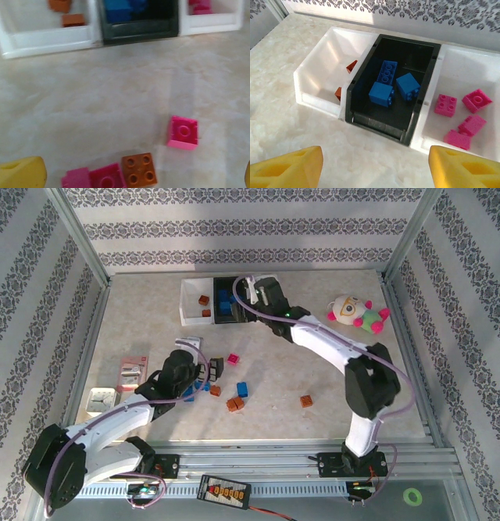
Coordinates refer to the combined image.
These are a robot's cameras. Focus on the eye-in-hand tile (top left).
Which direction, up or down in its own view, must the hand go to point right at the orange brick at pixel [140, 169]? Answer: Down.
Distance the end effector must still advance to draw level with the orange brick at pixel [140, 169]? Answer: 3.0 in.
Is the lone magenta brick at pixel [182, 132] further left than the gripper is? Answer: No.
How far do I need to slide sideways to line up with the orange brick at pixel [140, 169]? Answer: 0.2 in left.
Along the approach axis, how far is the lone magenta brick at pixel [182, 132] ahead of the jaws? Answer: 4.7 in.
